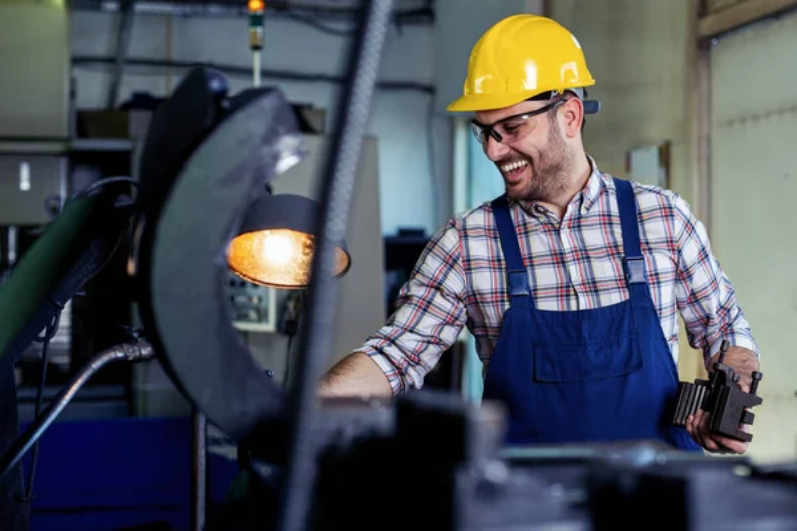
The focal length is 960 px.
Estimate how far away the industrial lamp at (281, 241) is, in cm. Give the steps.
Opposite edges: (227, 255), (350, 255)
Real span ≈ 14.4 cm
Apparent span = 350 - 227 = 123 px
Distance from the camera = focal length * real span / apparent span = 960 * 14.4 / 123 = 112.4 cm
